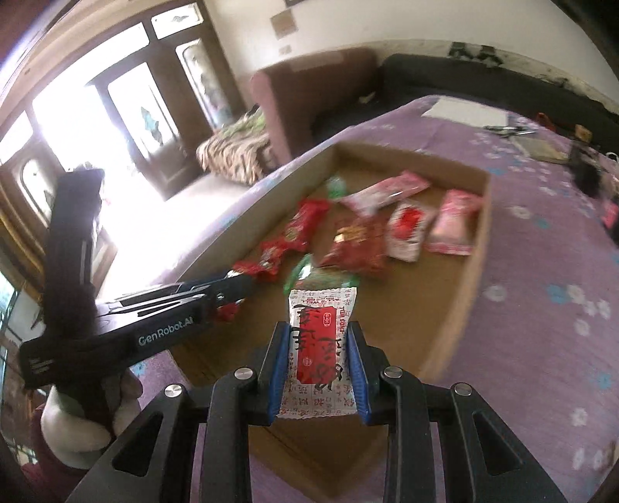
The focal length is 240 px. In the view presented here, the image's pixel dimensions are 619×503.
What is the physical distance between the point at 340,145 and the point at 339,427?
308mm

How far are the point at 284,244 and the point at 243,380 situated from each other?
0.155 m

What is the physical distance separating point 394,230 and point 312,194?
0.398ft

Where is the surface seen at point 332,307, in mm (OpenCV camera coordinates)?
(9, 23, 129)

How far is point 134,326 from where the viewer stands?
2.96 inches

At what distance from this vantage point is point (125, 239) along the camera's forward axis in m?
2.173

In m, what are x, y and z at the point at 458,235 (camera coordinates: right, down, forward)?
(0.120, -0.026, 0.173)

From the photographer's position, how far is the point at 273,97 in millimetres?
998

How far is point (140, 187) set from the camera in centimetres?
228.7

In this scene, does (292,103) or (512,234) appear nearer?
(512,234)

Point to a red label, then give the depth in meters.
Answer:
[319, 344], 0.116 meters

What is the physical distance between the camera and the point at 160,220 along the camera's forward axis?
6.960 ft

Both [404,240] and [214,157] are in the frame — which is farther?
[214,157]

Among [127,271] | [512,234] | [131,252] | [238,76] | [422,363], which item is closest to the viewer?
[422,363]

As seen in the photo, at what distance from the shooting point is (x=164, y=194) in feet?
7.919

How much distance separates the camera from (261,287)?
0.205 metres

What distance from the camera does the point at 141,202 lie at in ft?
7.780

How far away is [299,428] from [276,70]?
1.368 meters
